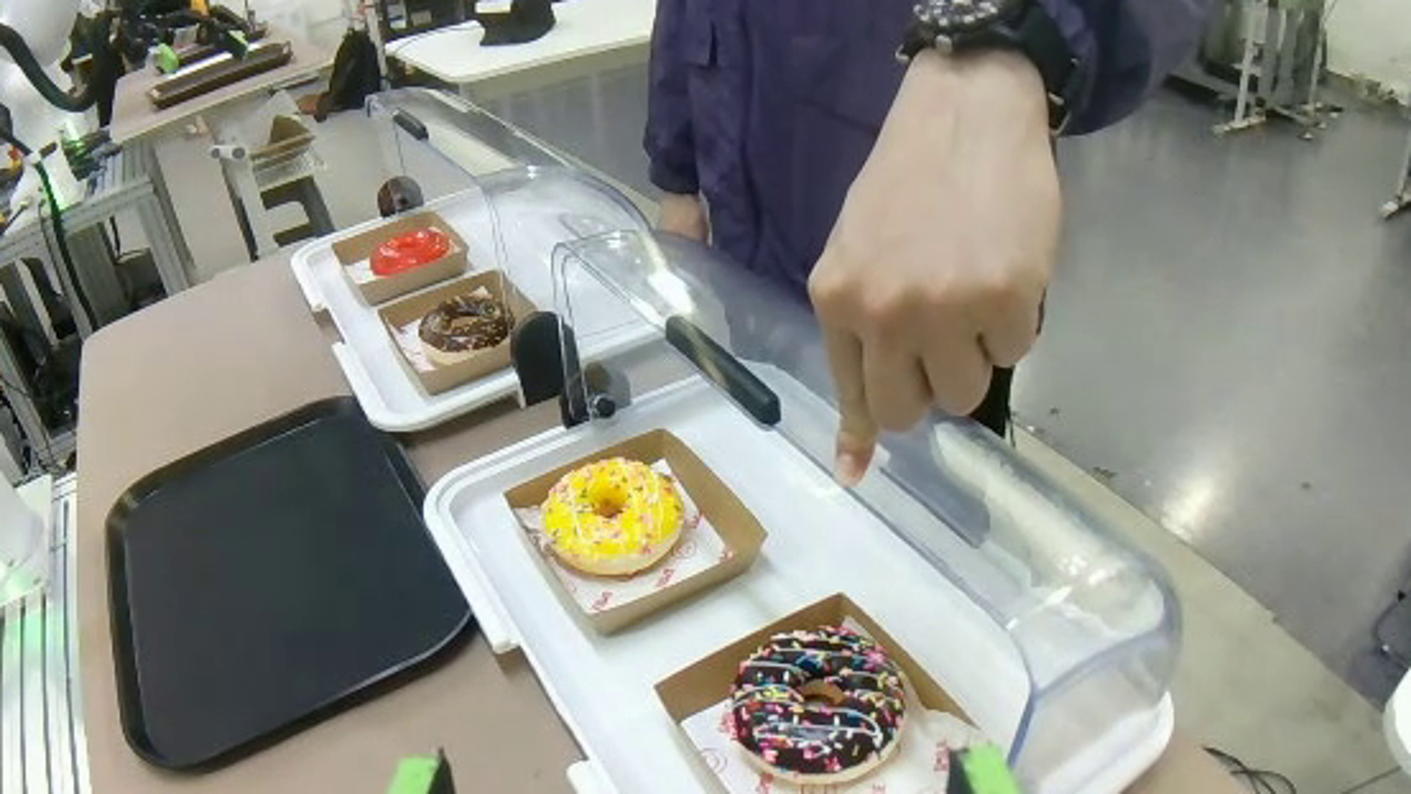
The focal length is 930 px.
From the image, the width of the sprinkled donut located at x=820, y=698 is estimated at 8.7 cm.
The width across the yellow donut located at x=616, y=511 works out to 8.9 cm.
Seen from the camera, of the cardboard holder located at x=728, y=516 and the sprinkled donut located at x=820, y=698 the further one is the cardboard holder.
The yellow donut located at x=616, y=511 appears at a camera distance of 59.6 cm.
